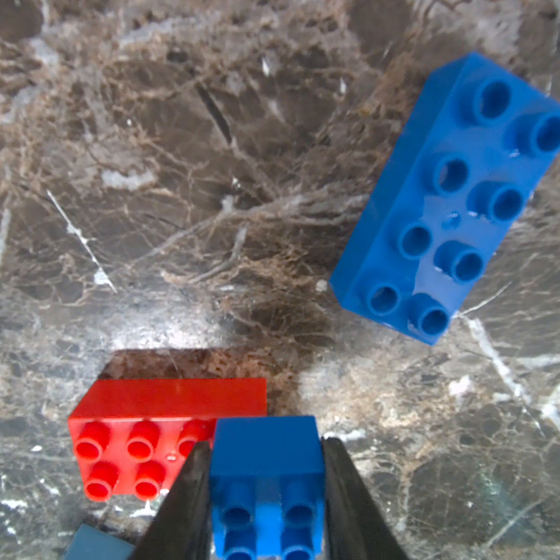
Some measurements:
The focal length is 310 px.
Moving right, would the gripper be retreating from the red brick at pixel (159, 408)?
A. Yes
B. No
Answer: A
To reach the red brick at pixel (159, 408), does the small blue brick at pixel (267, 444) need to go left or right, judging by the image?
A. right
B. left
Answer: B
